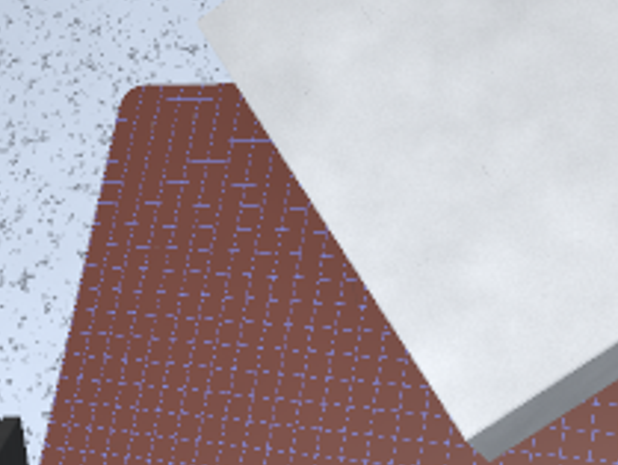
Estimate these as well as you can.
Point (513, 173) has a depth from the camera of 29.9 cm.
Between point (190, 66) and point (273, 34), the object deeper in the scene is point (190, 66).
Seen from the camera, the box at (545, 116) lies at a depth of 30.3 cm.
